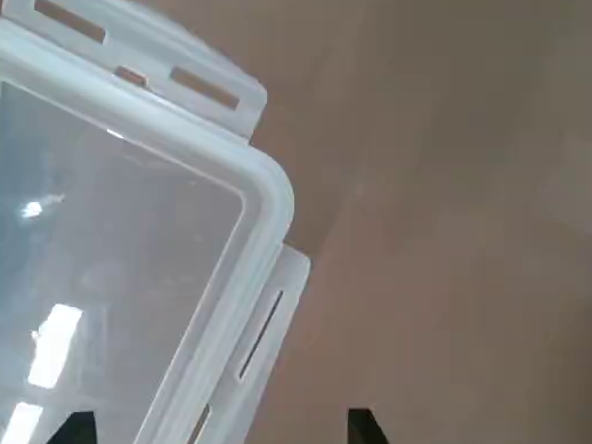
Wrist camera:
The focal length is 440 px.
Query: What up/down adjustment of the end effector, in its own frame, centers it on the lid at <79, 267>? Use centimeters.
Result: Up 3.5 cm
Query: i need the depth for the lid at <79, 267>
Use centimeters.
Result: Approximately 27.3 cm
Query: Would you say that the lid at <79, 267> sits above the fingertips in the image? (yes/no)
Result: Yes
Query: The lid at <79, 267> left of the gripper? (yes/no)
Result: Yes
